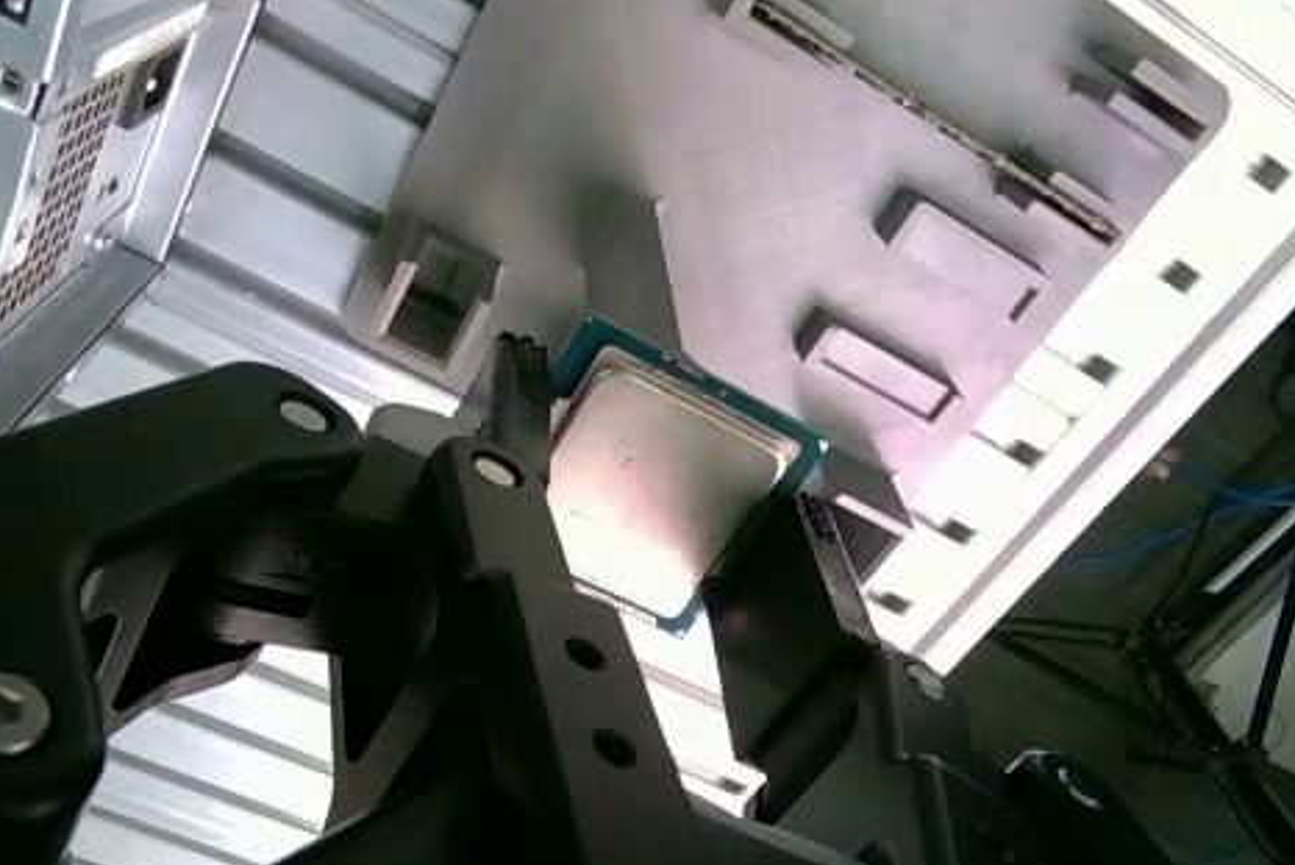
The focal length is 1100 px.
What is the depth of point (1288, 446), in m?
1.356
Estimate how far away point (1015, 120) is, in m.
0.341
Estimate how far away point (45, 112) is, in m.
0.185
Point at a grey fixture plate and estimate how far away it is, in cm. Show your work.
Position in the image: (604, 84)
Edge pixels: (489, 3), (1081, 285)
Span in pixels = sqrt((1081 - 489)^2 + (285 - 3)^2) = 656 px
Physical span ≈ 21.5 cm
Depth = focal length * physical span / span in pixels = 1100 * 21.5 / 656 = 36.1 cm
